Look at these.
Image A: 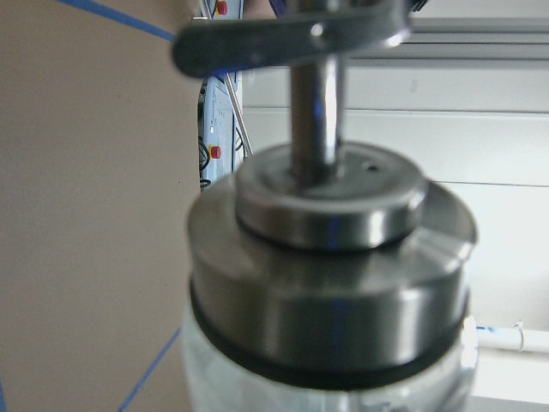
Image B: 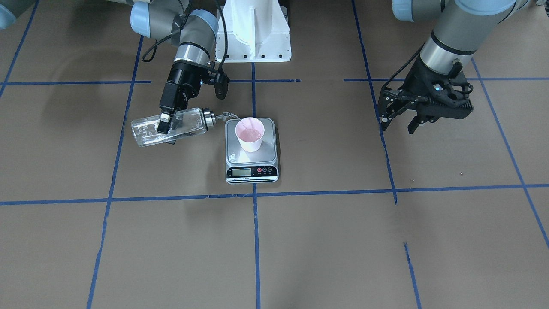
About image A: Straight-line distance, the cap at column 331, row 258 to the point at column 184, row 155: 17.2 inches.
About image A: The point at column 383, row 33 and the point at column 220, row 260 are 4.1 inches apart.
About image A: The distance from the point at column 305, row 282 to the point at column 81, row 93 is 11.2 inches.
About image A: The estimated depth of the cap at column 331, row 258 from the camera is 6.4 inches.
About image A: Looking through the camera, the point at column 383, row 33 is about 5.5 inches away.
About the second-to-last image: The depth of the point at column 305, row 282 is 6.0 inches.
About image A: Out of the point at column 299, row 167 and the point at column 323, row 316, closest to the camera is the point at column 323, row 316.
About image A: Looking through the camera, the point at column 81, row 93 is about 13.3 inches away.
